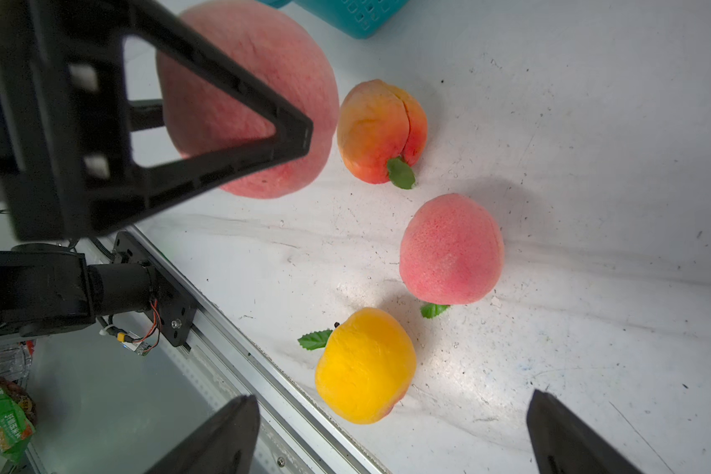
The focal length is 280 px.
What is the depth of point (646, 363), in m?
0.185
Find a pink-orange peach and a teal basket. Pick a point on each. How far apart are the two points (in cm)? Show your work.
Pink-orange peach: pixel (453, 246), depth ≈ 16.9 cm
Teal basket: pixel (358, 18), depth ≈ 23.5 cm
Offset across the image ≈ 19.0 cm
Depth offset = 23.5 − 16.9 = 6.6 cm
Total distance = √(offset across the image² + depth offset²) = √(19.0² + 6.6²) = 20.1 cm
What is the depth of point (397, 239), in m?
0.256
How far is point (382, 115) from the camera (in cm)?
19.0
